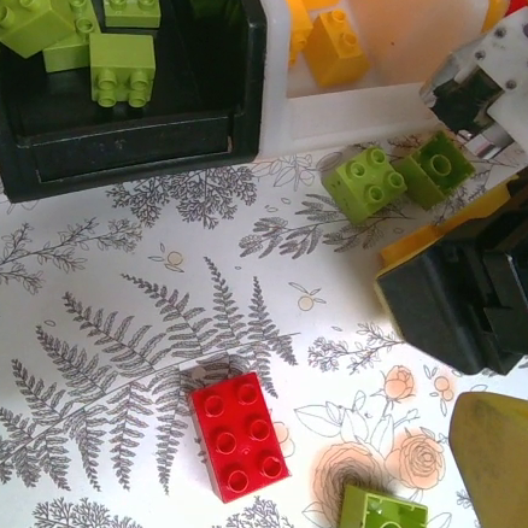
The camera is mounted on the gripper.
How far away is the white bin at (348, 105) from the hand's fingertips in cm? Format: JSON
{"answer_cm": 19.4}

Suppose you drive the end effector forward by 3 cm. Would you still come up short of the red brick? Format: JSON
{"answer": true}

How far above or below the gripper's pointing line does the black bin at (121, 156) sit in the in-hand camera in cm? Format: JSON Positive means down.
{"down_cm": -1.5}

